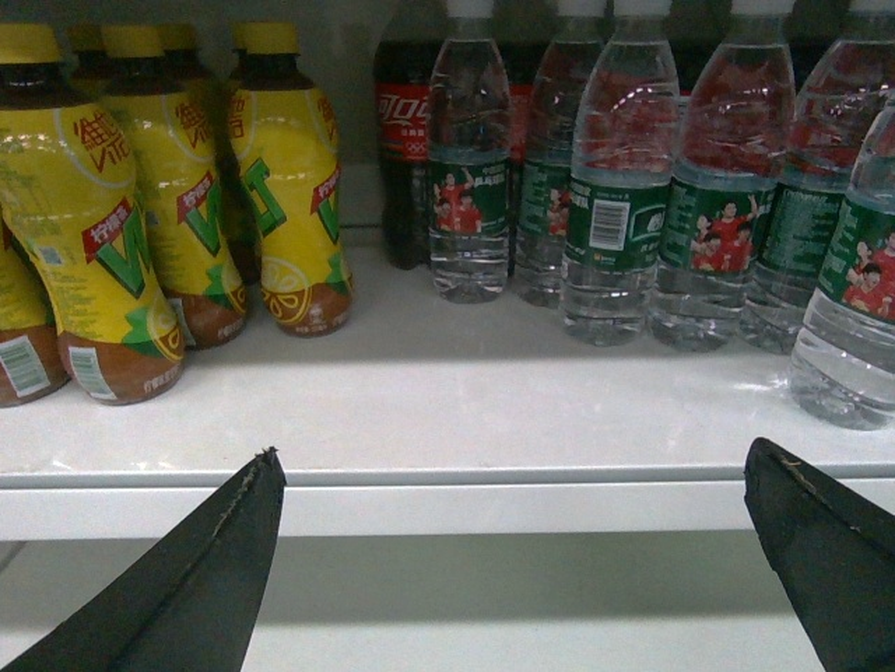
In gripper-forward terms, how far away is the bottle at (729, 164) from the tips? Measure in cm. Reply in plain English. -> That'd be 26.2 centimetres.
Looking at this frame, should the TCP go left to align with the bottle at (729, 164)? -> no
